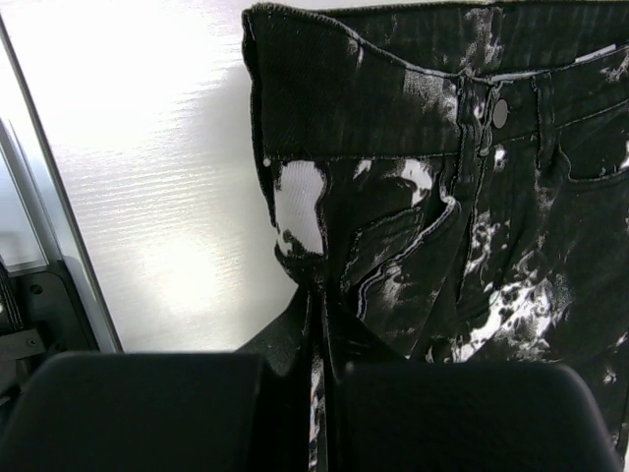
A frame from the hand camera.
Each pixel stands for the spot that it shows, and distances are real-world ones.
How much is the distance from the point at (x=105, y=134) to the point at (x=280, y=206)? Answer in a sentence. A straight line from the point at (x=105, y=134) to the point at (x=280, y=206) would be 14.3cm long.
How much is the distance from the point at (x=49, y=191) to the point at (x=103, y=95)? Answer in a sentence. A straight line from the point at (x=49, y=191) to the point at (x=103, y=95) would be 6.1cm long.
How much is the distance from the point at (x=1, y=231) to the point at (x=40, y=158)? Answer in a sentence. A straight line from the point at (x=1, y=231) to the point at (x=40, y=158) would be 4.7cm long.
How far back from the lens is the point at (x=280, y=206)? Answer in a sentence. The range from the camera to the point at (x=280, y=206) is 12.6cm.
